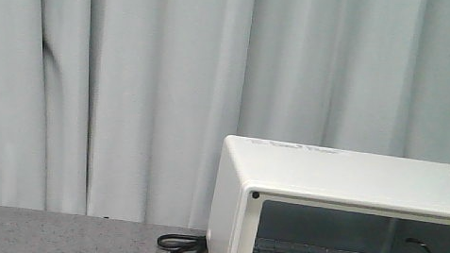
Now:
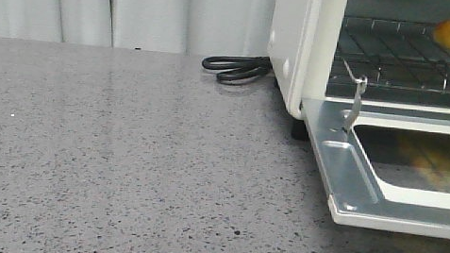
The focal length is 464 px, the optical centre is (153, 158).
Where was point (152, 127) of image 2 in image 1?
out of view
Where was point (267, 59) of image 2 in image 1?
[206, 239]
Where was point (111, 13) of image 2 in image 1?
[86, 191]
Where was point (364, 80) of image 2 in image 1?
out of view
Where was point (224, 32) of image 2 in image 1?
[174, 208]
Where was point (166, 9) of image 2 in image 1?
[130, 191]
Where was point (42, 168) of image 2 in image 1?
out of view
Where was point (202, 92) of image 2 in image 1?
out of view
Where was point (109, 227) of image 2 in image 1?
out of view
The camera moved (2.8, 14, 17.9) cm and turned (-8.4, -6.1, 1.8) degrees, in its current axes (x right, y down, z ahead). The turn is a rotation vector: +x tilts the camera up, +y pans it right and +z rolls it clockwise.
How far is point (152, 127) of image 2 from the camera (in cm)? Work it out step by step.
In image 1: out of view, so can't triangulate
Estimated depth ≈ 41.9 cm
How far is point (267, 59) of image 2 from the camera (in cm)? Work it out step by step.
In image 1: (206, 239)
Lens distortion: small
With the camera's turn undone = (206, 239) rotated by (8.4, 6.1, -1.8) degrees = (257, 168)
Disparity in y = 168 - 59 = 109 px
Pixels from centre = 168 - 158 = 10 px
Depth = (focal length · move down - pixels from centre · move ahead) / disparity = (464 · 14 - 10 · 17.9) / 109 = (6496 - 179) / 109 = 6317 / 109 = 58.0 cm
